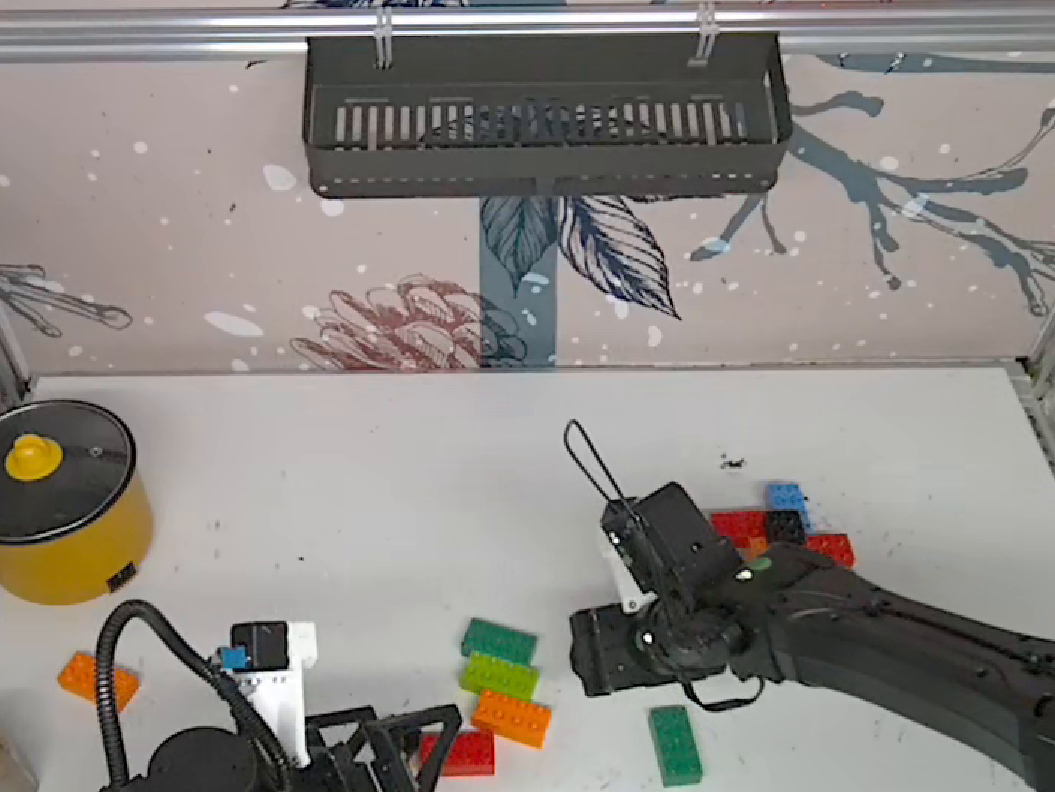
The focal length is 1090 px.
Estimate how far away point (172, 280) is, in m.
1.170
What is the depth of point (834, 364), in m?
1.276
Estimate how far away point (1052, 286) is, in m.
1.195
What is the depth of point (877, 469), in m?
1.156
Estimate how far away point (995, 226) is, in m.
1.133
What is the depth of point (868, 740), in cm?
95.2
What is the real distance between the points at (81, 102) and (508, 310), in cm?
48.4
